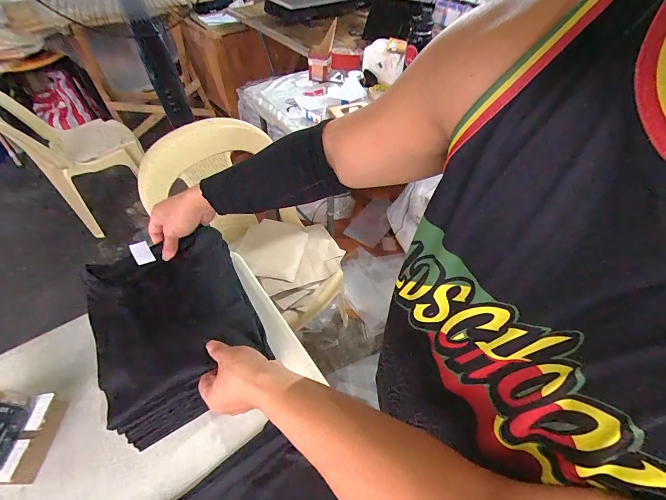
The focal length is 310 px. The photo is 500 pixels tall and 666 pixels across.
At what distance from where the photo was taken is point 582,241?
0.538 ft

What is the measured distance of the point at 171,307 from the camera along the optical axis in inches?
17.85

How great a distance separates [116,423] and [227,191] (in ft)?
1.08

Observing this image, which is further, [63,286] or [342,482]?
[63,286]

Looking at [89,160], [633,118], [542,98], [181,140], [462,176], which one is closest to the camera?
[633,118]

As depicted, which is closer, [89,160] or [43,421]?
[43,421]

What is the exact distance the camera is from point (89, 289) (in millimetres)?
478

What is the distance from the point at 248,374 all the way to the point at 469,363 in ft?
0.70

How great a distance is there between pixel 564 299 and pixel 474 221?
0.259 feet

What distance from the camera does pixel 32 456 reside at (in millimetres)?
408

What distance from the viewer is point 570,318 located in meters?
0.17

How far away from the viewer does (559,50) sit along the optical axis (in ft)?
0.58

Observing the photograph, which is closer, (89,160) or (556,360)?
(556,360)

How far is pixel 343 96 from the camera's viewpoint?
1.16 m

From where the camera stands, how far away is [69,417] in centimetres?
47.5

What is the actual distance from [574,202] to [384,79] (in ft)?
4.06

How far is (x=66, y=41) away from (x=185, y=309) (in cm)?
223.4

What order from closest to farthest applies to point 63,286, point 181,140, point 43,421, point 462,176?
point 462,176, point 43,421, point 181,140, point 63,286

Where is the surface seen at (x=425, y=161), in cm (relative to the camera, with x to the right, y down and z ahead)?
(9.1, -8.7, 30.4)

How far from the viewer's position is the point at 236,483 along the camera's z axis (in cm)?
41.3

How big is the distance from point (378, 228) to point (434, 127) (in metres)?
1.67

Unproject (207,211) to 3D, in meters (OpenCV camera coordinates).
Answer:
(-0.198, -0.061, 0.485)

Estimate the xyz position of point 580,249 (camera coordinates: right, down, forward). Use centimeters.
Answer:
(13.3, 0.0, 16.5)
